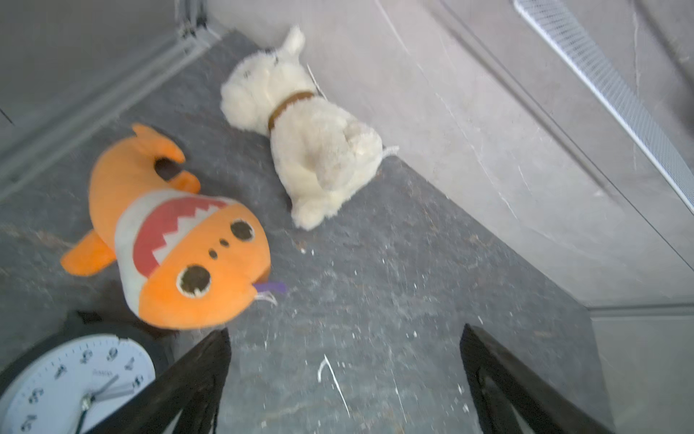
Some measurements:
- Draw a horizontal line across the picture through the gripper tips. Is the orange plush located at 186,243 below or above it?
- In the picture, the orange plush located at 186,243 is above the gripper tips.
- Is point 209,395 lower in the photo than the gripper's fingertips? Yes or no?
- Yes.
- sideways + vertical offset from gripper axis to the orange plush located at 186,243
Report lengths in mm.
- It's 128 millimetres to the left and 24 millimetres down.
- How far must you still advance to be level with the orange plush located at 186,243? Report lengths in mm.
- Approx. 99 millimetres.
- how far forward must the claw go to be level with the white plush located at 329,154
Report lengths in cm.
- It's 20.6 centimetres.
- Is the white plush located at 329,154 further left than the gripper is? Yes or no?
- yes
